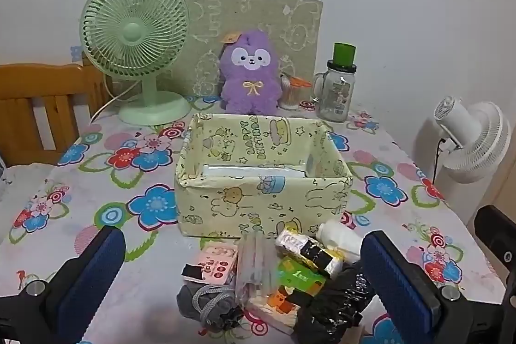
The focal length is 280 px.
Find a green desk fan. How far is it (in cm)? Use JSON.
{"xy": [135, 17], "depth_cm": 44.9}
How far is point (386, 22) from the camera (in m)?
0.692
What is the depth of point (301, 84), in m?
0.656
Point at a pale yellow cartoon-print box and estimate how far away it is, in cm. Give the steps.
Pixel: (214, 207)
Edges: (175, 174), (351, 178)
Size in pixels = √((351 - 175)² + (178 - 174)²) = 176 px
Actual size ≈ 19.4 cm
Distance = focal length · actual size / size in pixels = 280 · 19.4 / 176 = 30.9 cm
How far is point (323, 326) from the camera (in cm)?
20.4
